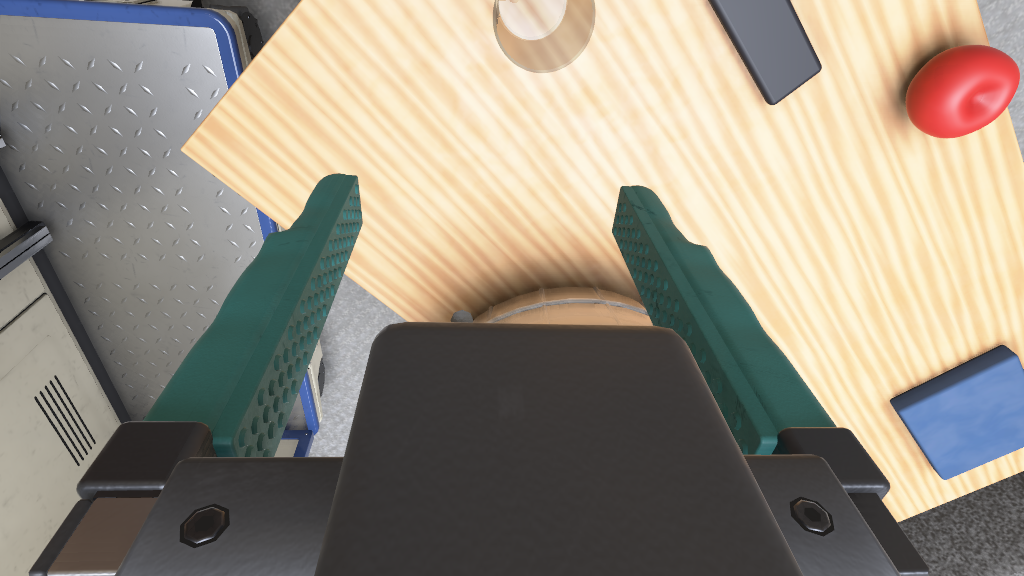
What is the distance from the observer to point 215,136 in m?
0.47

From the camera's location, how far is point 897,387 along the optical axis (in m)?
0.71

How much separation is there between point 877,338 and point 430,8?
2.120ft

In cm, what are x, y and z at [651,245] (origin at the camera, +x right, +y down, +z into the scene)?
(3.6, -1.1, 13.6)

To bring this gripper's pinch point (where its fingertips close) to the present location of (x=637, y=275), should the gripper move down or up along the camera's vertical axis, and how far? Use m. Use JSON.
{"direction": "down", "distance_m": 0.023}

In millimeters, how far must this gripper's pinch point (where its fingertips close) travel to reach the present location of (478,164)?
344

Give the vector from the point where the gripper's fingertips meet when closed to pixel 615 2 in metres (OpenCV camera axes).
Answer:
(0.091, -0.206, 0.258)

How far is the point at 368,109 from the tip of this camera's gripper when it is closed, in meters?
0.34

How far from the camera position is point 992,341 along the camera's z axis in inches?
26.46

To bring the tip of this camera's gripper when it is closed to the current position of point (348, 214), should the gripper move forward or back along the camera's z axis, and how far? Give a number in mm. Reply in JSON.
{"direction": "back", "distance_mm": 21}

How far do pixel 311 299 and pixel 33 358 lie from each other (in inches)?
36.34

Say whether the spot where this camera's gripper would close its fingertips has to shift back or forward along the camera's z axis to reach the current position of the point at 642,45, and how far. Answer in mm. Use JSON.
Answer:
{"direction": "forward", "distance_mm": 278}

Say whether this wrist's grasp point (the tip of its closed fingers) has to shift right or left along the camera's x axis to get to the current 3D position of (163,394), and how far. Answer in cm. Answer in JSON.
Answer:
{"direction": "left", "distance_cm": 4.8}

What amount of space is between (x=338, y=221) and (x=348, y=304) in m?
0.98

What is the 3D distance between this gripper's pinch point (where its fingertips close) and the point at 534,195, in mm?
359

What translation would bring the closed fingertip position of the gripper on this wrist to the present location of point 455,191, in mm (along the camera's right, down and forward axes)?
(-49, -68, 345)

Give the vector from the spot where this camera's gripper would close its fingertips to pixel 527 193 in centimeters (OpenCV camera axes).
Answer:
(2.2, -6.7, 35.0)

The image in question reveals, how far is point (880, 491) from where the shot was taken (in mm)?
76

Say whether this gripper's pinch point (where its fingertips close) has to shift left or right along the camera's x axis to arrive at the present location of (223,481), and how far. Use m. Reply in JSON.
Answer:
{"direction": "left", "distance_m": 0.026}

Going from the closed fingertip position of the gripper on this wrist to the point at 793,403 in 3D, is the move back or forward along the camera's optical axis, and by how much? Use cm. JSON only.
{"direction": "back", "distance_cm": 7.7}
